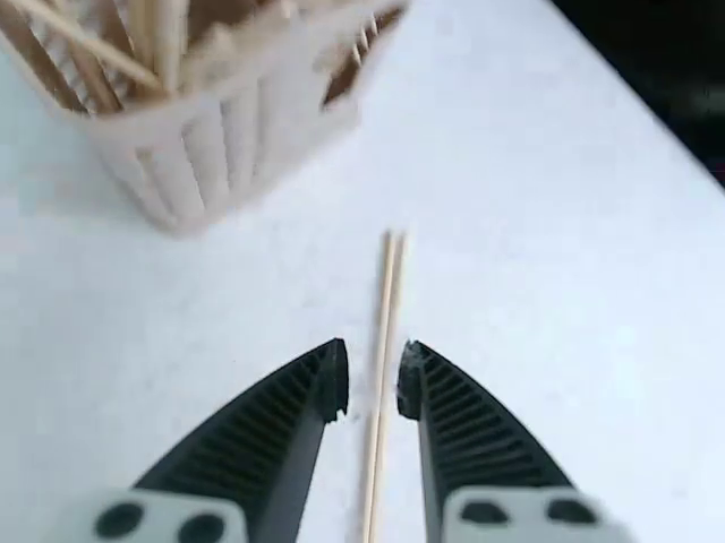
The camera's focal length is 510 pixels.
> Which one is farther, camera-wise: pixel (670,265) or pixel (151,414)?
Pixel (670,265).
> Who's closer to the camera, pixel (206,371) or pixel (415,32)?
Pixel (206,371).
> What is the true 3D distance from pixel (670,265) to the single chopstick near (384,341)? Round it.
Around 22 centimetres.
> Quick one: depth of the single chopstick near (384,341)? Round it.
Around 31 centimetres.
> Checking: how far is pixel (304,321) from my camera right now? Round it.
Around 30 centimetres.
> Depth to pixel (471,463), please. Round it.
Around 9 centimetres.
> What's the distance from my viewpoint to pixel (148,399)? Round it.
Around 27 centimetres.
